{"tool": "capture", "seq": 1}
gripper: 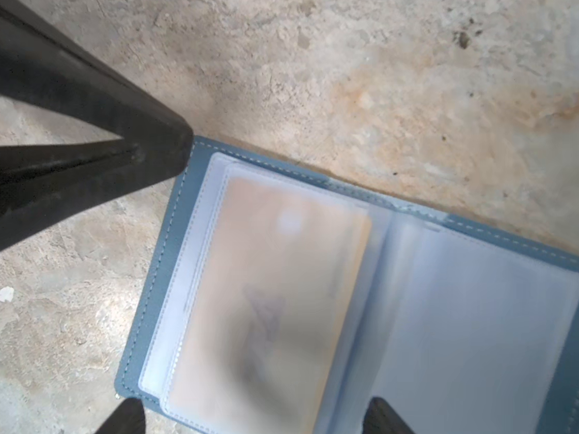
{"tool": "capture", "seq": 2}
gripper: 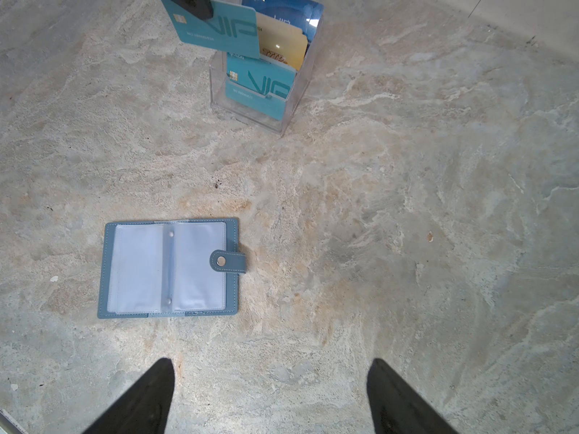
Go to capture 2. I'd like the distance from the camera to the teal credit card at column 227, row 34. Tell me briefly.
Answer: Looks like 0.234 m.
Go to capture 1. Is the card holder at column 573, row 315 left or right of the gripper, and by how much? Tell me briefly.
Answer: That's 0.111 m to the right.
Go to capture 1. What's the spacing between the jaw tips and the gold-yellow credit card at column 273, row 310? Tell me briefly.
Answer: 0.043 m, roughly.
